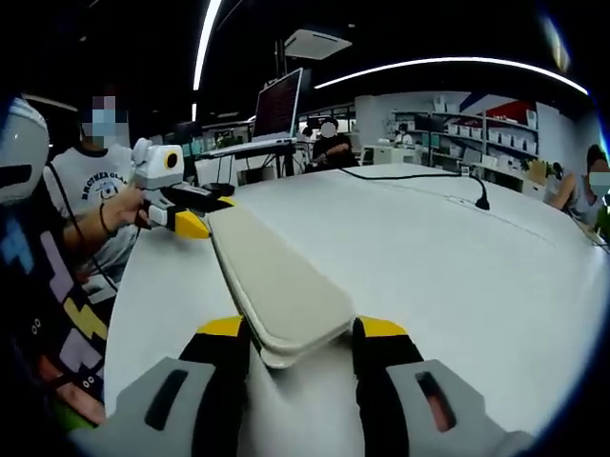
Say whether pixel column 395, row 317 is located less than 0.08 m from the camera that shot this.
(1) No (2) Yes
(1)

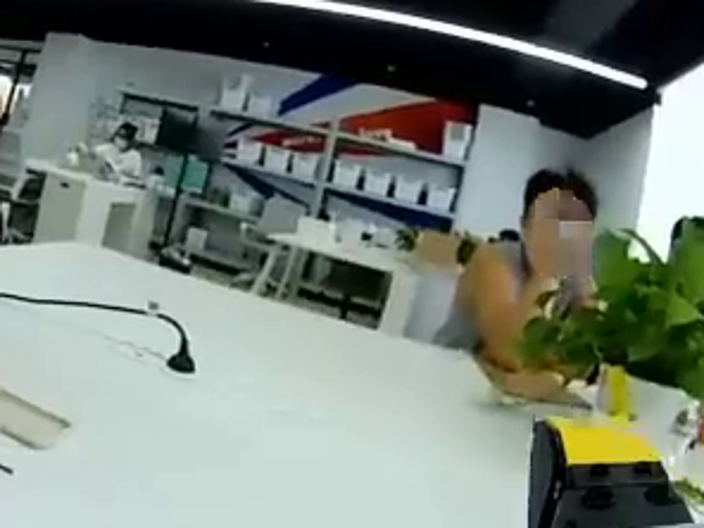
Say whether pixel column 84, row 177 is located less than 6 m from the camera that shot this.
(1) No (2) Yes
(2)

